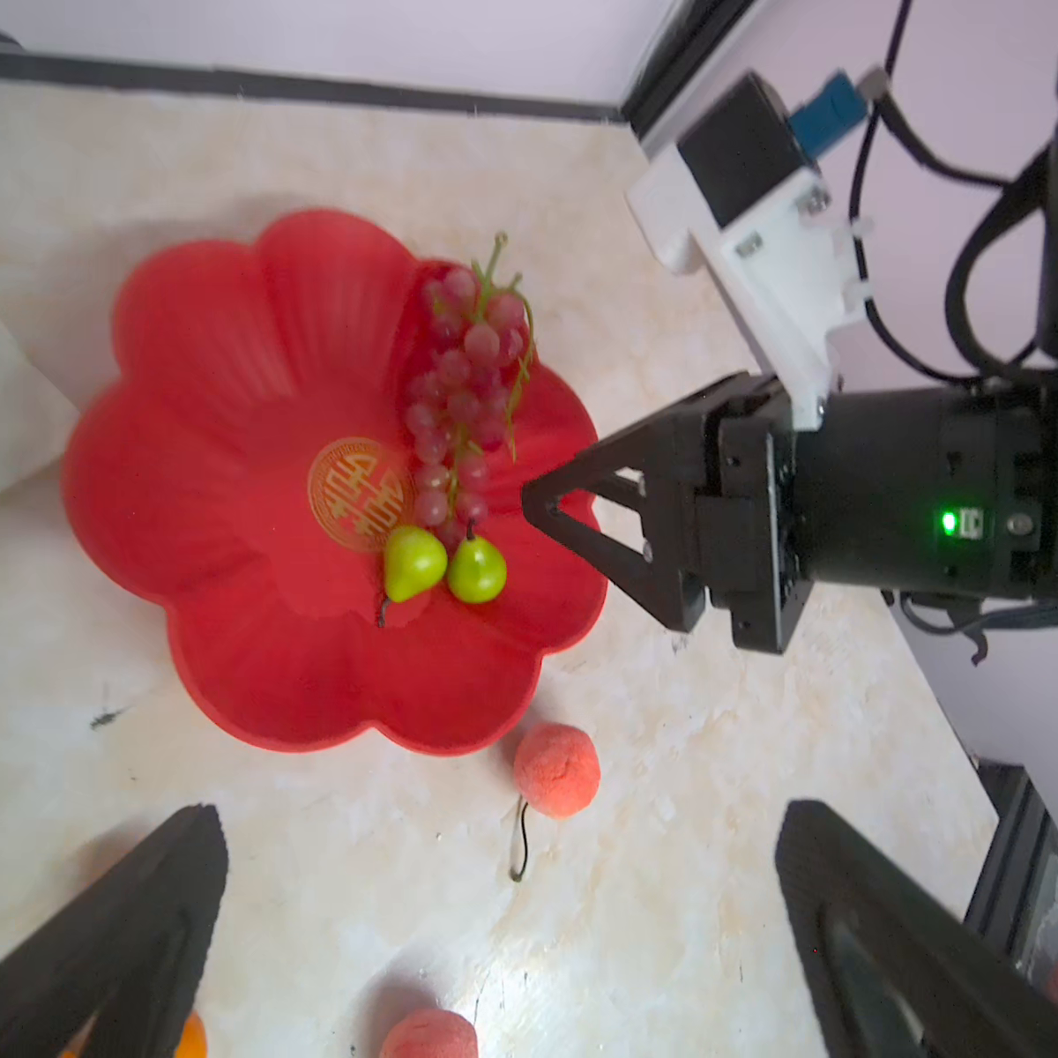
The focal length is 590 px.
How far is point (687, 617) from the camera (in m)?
0.19
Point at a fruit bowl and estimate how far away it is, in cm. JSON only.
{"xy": [237, 457], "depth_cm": 28.8}
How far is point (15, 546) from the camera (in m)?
0.23
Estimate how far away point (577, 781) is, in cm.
28.3
